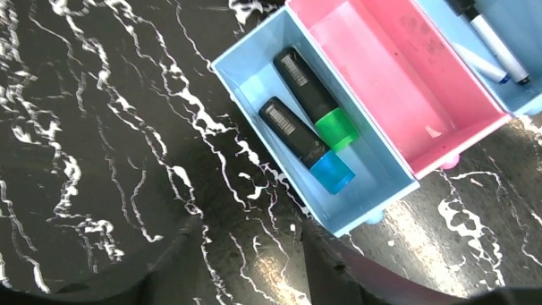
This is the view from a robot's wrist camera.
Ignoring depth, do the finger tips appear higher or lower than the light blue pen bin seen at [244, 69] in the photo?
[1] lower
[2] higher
[1] lower
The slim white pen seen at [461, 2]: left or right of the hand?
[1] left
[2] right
[2] right
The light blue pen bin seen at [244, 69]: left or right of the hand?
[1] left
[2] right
[1] left
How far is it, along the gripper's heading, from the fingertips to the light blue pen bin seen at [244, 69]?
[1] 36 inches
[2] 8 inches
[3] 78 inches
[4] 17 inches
[2] 8 inches
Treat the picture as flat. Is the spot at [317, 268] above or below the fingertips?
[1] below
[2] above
[1] below
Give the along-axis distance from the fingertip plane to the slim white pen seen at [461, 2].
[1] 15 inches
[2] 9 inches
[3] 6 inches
[2] 9 inches
